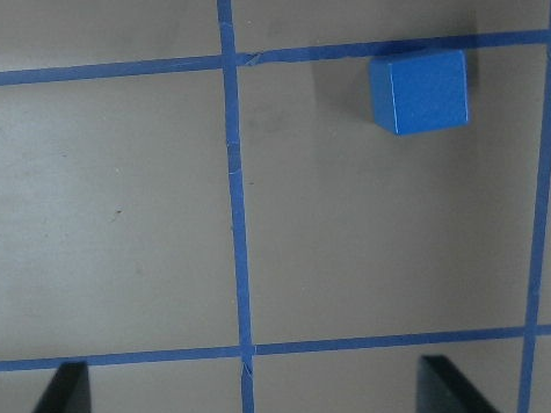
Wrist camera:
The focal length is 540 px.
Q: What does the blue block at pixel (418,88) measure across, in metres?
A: 0.063 metres.
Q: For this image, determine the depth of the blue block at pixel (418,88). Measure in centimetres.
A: 34.6 centimetres.
